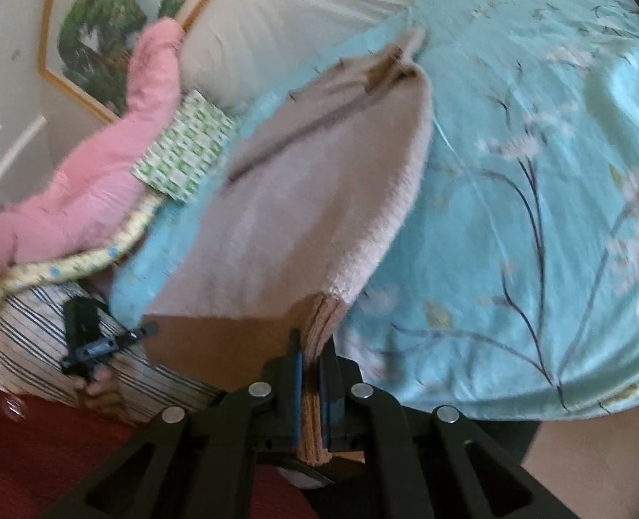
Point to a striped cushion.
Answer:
(37,345)

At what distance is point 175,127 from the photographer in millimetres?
698

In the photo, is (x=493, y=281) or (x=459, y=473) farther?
(x=493, y=281)

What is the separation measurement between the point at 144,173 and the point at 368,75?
25.20 inches

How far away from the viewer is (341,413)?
72 mm

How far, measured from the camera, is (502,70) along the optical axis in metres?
0.15

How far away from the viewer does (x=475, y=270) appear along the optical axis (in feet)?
0.37

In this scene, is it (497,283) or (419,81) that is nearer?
(497,283)

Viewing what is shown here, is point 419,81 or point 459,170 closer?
point 459,170

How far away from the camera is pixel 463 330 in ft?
0.38

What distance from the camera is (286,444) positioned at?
0.211 feet

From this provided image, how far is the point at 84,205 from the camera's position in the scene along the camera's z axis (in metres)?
0.56

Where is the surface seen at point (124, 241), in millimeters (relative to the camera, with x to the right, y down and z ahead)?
(-559, -56, 664)

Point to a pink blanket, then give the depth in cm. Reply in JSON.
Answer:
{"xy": [96, 168], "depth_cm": 57.9}

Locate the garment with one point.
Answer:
(292, 201)

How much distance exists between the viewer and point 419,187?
6.28 inches

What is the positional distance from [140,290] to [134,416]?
1.345 ft

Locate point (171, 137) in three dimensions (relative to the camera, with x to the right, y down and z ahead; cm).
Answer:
(-43.4, -36.6, 68.9)

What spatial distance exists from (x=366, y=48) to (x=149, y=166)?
2.073ft

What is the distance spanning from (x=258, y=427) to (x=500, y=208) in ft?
0.44
